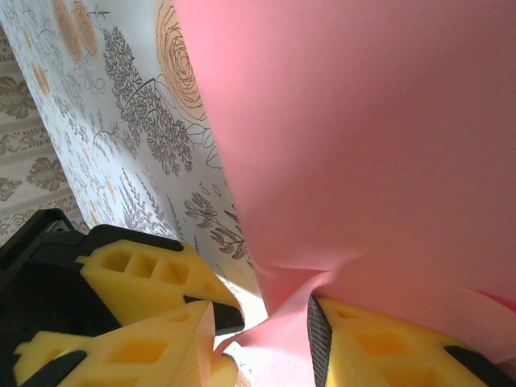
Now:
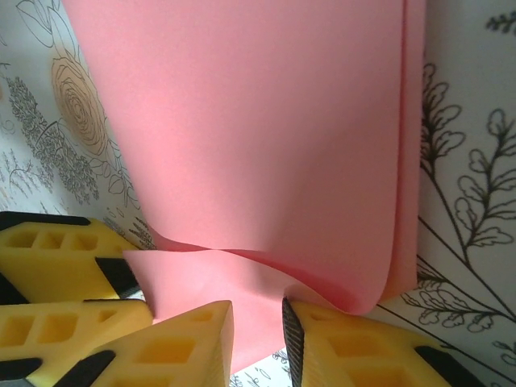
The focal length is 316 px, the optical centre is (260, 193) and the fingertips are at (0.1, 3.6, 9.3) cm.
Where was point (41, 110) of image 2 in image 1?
[137, 65]
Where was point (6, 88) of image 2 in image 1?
[101, 41]
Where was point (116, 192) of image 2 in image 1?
[216, 166]
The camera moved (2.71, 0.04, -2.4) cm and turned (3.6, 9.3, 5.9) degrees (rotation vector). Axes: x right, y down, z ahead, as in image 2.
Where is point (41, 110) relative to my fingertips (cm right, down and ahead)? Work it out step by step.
Same point in image 1: (137, 65)
Lens distortion: small, but the parallax is too slight for a reliable depth
Estimated depth ~ 15.1 cm
Right of the camera = (x - centre x) * depth / focal length = (41 - 260) * 15.1 / 316 = -10.5 cm
Down from the camera = (y - centre y) * depth / focal length = (110 - 193) * 15.1 / 316 = -4.0 cm
Offset = (right, down, depth) - fingertips = (-10.5, -4.0, 15.1) - (0.1, 3.6, 9.3) = (-10.6, -7.6, 5.8) cm
Between the fingers? no
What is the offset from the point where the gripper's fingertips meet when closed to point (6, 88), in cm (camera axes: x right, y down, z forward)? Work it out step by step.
Same point in image 1: (101, 41)
Lens distortion: small
With the camera's turn undone = (101, 41) rotated by (-3.6, -9.3, -5.9) degrees = (20, 71)
Shift in y = 71 - 88 = -17 px
Pixels from centre = 71 - 193 = -122 px
Depth = (focal length * move down - pixels from centre * move ahead) / shift = (316 * 0.04 - (-122) * (-2.4)) / (-17) = (12.64 - 292.8) / (-17) = -280.16 / (-17) = 16.5 cm
Right of the camera ~ -13.5 cm
Down from the camera ~ -5.6 cm
Offset = (right, down, depth) - fingertips = (-13.5, -5.6, 16.5) - (0.1, 3.6, 9.3) = (-13.6, -9.2, 7.2) cm
Between the fingers? no
